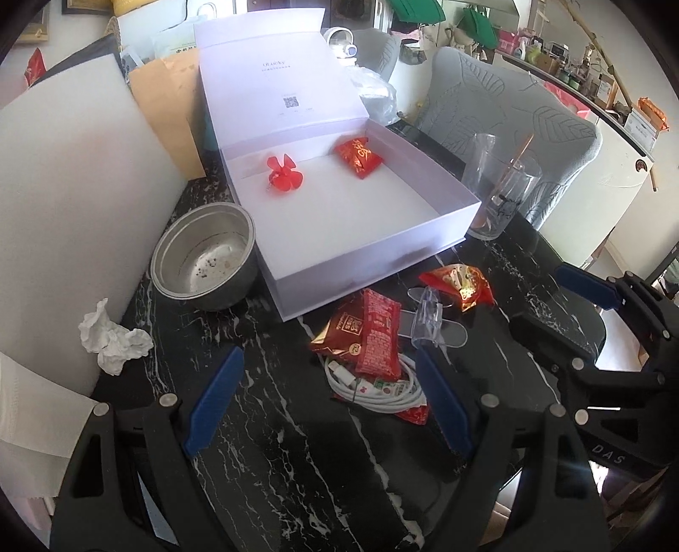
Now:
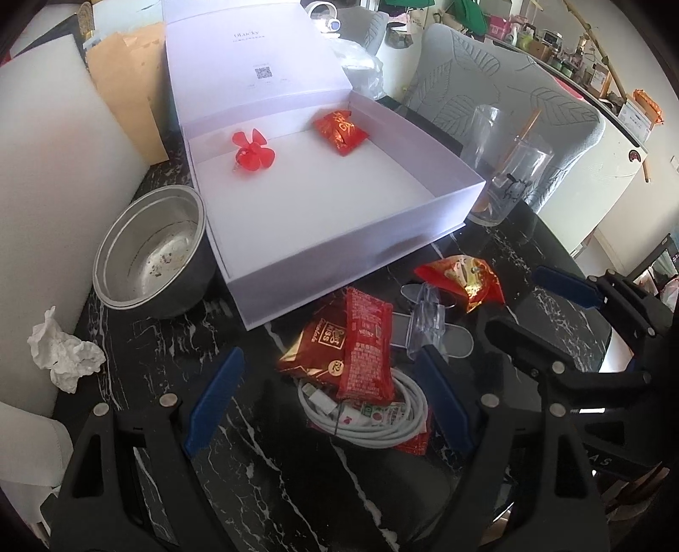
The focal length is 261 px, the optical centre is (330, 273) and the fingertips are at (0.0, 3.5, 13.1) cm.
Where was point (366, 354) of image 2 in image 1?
[379, 339]
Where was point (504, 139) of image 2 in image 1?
[498, 163]
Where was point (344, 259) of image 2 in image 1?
[364, 266]
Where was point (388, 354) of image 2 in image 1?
[396, 341]
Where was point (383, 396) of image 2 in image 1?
[391, 372]
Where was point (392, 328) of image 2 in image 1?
[400, 321]
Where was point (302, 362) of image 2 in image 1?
[329, 344]
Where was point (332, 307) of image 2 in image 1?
[352, 304]
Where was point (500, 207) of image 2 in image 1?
[497, 223]
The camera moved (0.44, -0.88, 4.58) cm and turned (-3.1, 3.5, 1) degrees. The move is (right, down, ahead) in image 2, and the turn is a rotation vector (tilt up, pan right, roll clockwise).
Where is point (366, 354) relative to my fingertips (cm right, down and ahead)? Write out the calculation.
Same point in image 1: (379, 339)
Lens distortion: small
Corrected for the turn = (379, 339) rotated by (3.1, -3.5, -1) degrees = (363, 323)
Disparity in y = 323 - 354 = -31 px
Pixels from centre = 323 - 273 = 50 px
Depth = (focal length × move down - pixels from centre × move ahead) / disparity = (261 × (-0.88) - 50 × 4.58) / (-31) = (-229.68 - 229) / (-31) = -458.68 / (-31) = 14.8 cm
Right of the camera ≈ 2.2 cm
Down from the camera ≈ 4.8 cm
Offset = (right, down, depth) - fingertips = (2.2, 4.8, 14.8) - (0.0, 3.5, 13.1) = (2.2, 1.3, 1.7) cm
If I closed now, would that point be between the fingertips? maybe
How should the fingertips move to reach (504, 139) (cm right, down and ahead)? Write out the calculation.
Same point in image 1: (498, 163)
Lens distortion: too large to triangulate
Depth by eye ≈ 15.5 cm
Right of the camera ≈ 14.1 cm
Down from the camera ≈ -10.8 cm
Offset = (right, down, depth) - fingertips = (14.1, -10.8, 15.5) - (0.0, 3.5, 13.1) = (14.1, -14.3, 2.4) cm
If I closed now, would that point be between the fingertips? no
